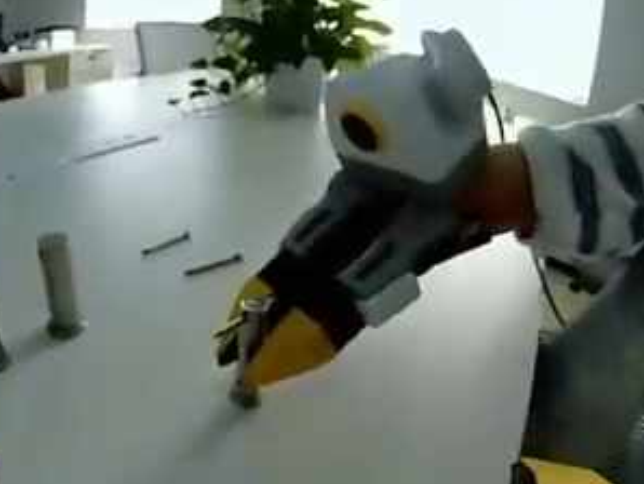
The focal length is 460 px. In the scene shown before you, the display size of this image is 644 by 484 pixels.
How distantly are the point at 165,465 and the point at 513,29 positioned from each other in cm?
255.4

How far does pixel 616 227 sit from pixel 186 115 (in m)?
0.771

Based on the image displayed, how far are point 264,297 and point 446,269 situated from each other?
23.4 cm

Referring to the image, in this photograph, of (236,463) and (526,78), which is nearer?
(236,463)

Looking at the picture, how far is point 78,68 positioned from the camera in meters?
2.714

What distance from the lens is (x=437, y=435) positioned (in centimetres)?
23.7

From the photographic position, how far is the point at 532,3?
2.011 metres

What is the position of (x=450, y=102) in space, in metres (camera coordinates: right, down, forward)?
(0.061, -0.065, 0.202)

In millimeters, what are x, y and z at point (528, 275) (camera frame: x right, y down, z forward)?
(213, 31, 437)

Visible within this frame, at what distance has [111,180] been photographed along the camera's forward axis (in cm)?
49.5

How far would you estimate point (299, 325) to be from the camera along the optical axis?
0.214 meters

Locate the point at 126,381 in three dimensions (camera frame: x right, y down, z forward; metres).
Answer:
(-0.107, 0.078, 0.230)

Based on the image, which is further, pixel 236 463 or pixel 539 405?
pixel 539 405

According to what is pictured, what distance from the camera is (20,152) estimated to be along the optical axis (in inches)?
21.86

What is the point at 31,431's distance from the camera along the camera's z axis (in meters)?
0.182

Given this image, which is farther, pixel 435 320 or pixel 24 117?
pixel 24 117

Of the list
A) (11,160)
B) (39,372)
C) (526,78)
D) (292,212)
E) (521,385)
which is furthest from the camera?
(526,78)

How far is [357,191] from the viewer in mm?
255

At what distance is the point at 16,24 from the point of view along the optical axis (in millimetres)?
4029

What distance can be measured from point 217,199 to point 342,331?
11.92 inches

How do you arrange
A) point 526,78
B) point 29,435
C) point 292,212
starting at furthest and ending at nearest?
point 526,78
point 292,212
point 29,435

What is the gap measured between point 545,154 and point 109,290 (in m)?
0.305

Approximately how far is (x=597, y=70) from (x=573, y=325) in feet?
7.482
